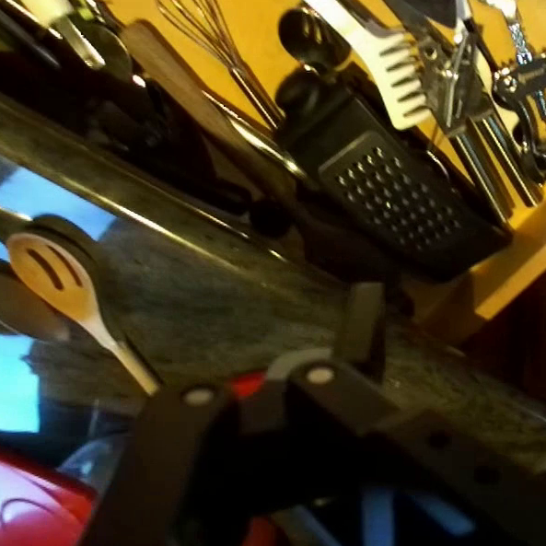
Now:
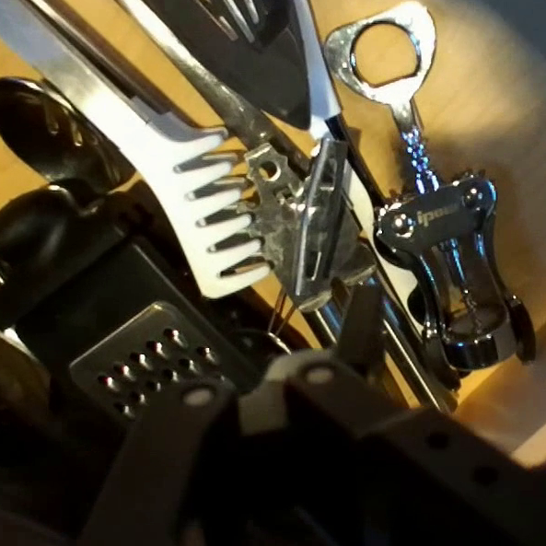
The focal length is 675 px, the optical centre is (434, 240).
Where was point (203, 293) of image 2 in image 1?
[394, 126]
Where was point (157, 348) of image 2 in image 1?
[368, 159]
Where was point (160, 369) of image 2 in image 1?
[369, 172]
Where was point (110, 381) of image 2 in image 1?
[340, 179]
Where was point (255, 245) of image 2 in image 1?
[422, 98]
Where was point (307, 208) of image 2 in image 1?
[453, 75]
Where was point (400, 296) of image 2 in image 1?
[508, 128]
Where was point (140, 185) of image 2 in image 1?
[352, 64]
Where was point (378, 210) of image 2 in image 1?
[494, 74]
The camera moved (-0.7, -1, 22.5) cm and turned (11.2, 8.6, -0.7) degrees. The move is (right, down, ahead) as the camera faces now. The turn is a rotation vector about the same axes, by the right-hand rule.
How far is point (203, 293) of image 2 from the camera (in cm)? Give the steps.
Match in image 1: (394, 126)
Lens distortion: small
Without the rotation = (394, 126) rotated by (-11.2, -8.6, 0.7) degrees = (292, 257)
Disparity in x = 292 - 203 = 89 px
Pixels from centre = 292 - 434 = -142 px
Depth = (focal length * move right - pixels from centre * move ahead) / disparity = (675 * (-0.7) - (-142) * 22.5) / 89 = (-472.5 - (-3195)) / 89 = 2722.5 / 89 = 30.6 cm
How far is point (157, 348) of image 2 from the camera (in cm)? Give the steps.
Match in image 1: (368, 159)
Lens distortion: small
Without the rotation = (368, 159) rotated by (-11.2, -8.6, 0.7) degrees = (264, 290)
Disparity in x = 264 - 157 = 107 px
Pixels from centre = 264 - 434 = -170 px
Depth = (focal length * move right - pixels from centre * move ahead) / disparity = (675 * (-0.7) - (-170) * 22.5) / 107 = (-472.5 - (-3825)) / 107 = 3352.5 / 107 = 31.3 cm
